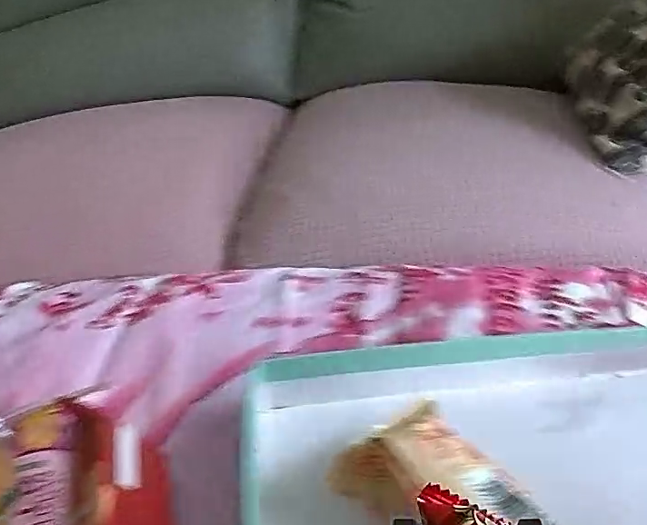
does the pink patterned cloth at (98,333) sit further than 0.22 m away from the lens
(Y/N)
Y
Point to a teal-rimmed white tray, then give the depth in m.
(509,351), 0.268 m
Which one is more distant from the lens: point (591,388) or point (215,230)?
point (215,230)
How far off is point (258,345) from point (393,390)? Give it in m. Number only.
0.087
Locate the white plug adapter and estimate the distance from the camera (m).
can't see any white plug adapter
